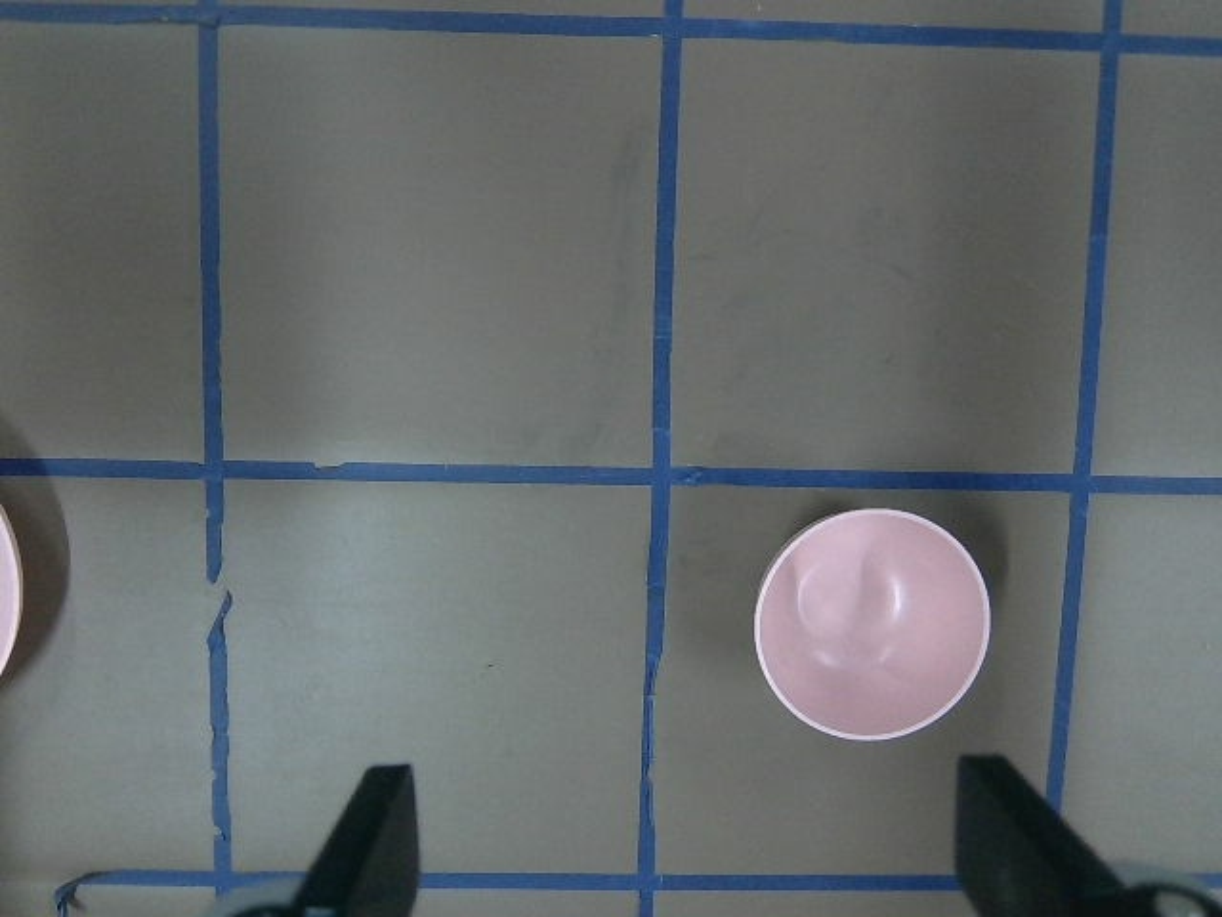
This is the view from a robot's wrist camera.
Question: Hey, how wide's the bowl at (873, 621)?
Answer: 0.117 m

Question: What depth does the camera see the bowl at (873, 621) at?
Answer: 0.496 m

